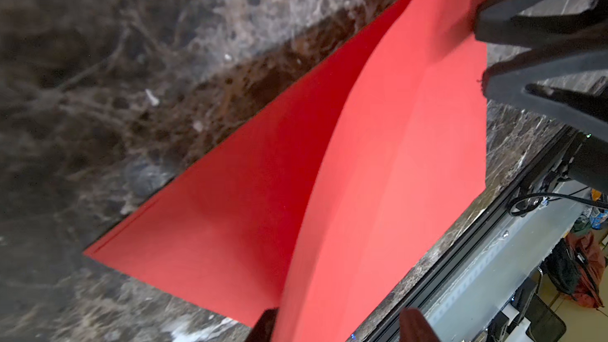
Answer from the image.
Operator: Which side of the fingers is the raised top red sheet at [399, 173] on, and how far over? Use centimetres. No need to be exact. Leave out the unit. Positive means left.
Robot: -3
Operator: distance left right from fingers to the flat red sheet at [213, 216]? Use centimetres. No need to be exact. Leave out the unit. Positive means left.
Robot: 5
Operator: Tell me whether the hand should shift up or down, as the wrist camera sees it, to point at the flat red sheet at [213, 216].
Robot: up
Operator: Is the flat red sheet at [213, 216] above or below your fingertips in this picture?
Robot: above
